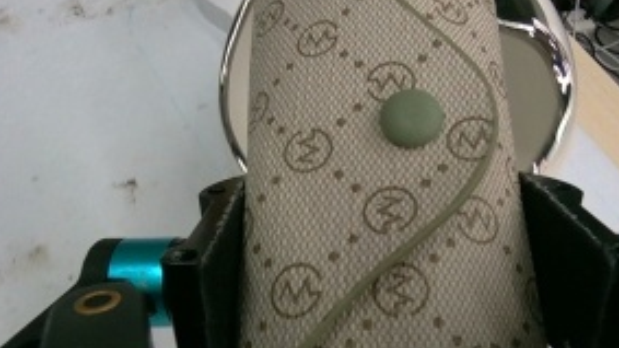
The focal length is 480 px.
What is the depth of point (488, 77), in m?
0.099
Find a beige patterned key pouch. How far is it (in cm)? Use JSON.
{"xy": [388, 287], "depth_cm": 8.7}
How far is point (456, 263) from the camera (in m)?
0.088
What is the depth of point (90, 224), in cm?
22.0
